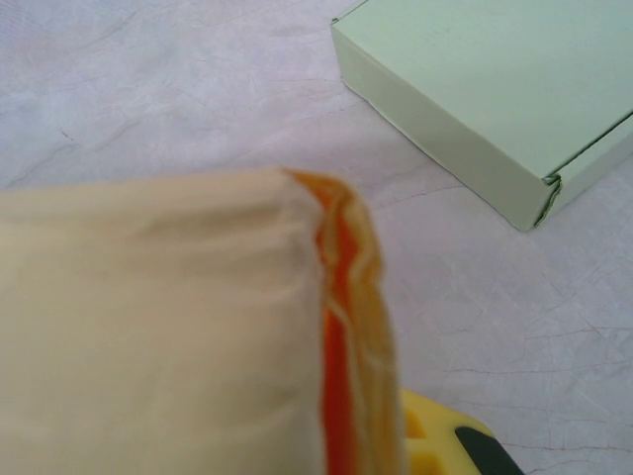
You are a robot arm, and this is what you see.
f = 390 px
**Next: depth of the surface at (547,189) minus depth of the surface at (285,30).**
Around -5.5 inches

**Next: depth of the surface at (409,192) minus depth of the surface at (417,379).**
Around 1.5 inches

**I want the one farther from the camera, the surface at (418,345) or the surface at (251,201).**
The surface at (251,201)

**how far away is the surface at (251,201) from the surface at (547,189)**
Around 5.8 inches

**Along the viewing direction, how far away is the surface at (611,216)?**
Around 6.8 inches

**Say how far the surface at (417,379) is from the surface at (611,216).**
Around 4.5 inches

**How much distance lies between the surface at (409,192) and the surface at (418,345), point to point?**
Around 3.1 inches

